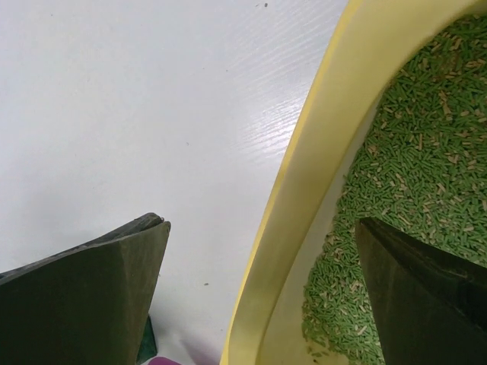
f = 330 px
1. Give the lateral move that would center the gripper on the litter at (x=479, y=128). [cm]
Right 12 cm.
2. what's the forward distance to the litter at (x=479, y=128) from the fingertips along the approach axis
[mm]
60 mm.
